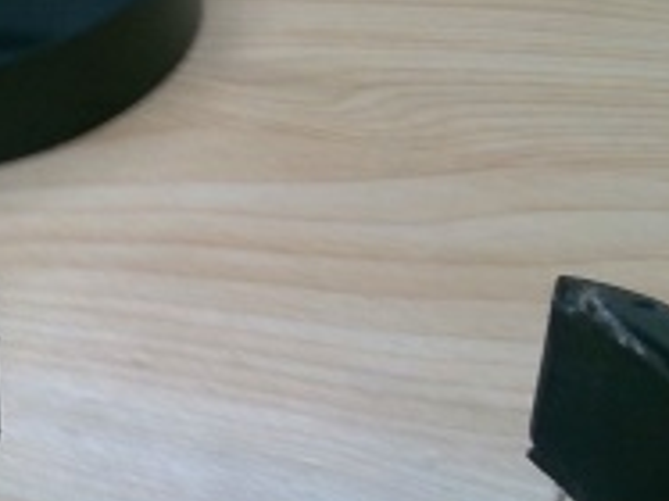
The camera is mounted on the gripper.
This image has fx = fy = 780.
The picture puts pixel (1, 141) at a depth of 0.19 m.
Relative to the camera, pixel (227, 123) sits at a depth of 0.21 m.
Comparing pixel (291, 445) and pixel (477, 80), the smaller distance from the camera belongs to pixel (291, 445).
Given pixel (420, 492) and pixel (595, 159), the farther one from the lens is pixel (595, 159).
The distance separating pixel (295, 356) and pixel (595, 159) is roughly 0.09 m.
